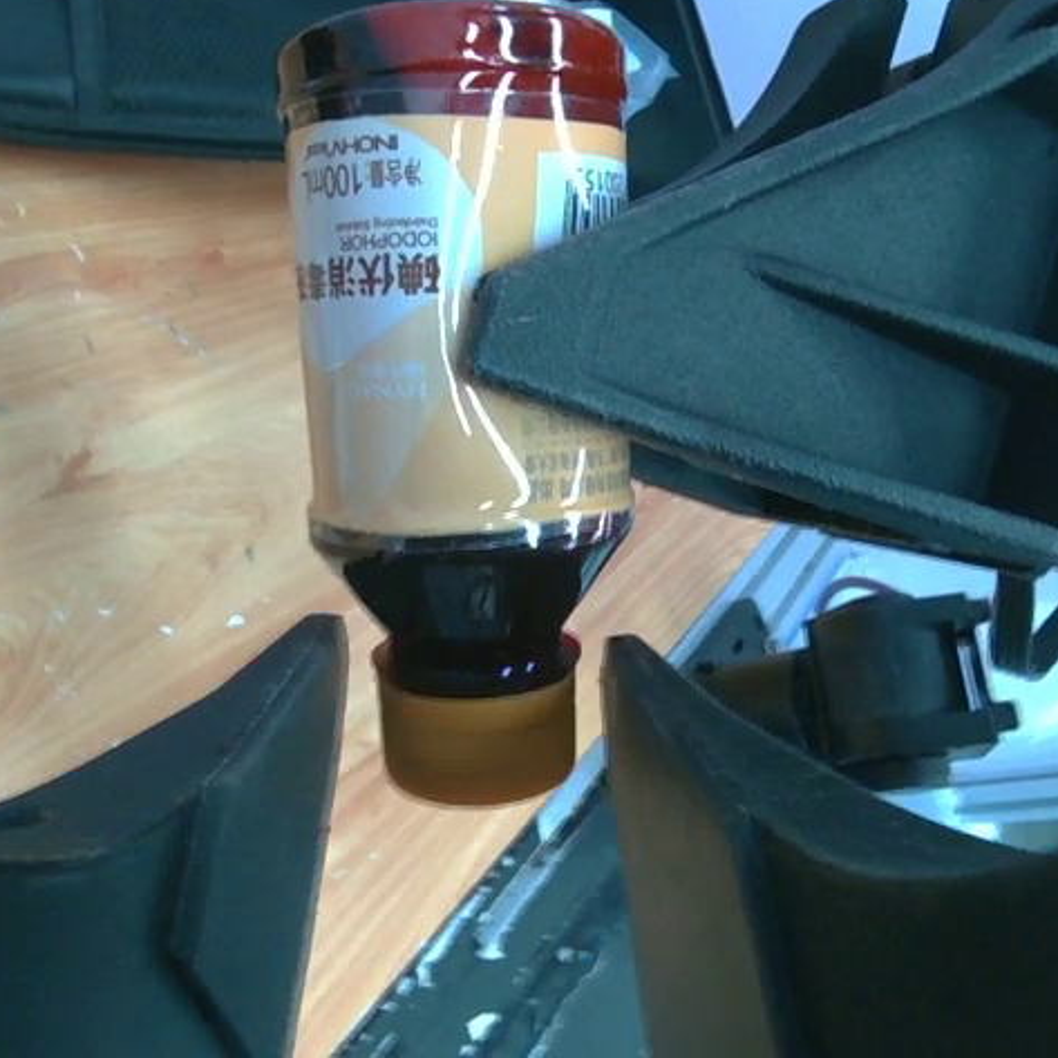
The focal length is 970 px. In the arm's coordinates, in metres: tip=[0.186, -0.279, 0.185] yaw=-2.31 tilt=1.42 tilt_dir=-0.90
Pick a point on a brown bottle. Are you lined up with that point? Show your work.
Brown bottle: at (446, 95)
Spot straight below the gripper: (11, 804)
Offset right in the image ≈ -0.051 m, ignoring height (the point only appears right of the landing spot because of the viewpoint)
Offset up in the image ≈ 0.041 m
Image right, in the arm's axes = (cos(yaw), sin(yaw)) = (cos(-2.31), sin(-2.31)) = (-0.674, -0.739)
Image up, in the arm's axes = (-sin(yaw), cos(yaw)) = (0.739, -0.674)
Move = offset right * image right + offset up * image up = -0.051 * (-0.674, -0.739) + 0.041 * (0.739, -0.674) = (0.065, 0.010) m
Goal = tip + move = (0.186, -0.279) + (0.065, 0.010) = (0.251, -0.269) m
Length of the move = sqrt(0.065^2 + 0.010^2) = 0.066 m
Lined up (within 0.02 m)? 0.066 >= 0.02, so no
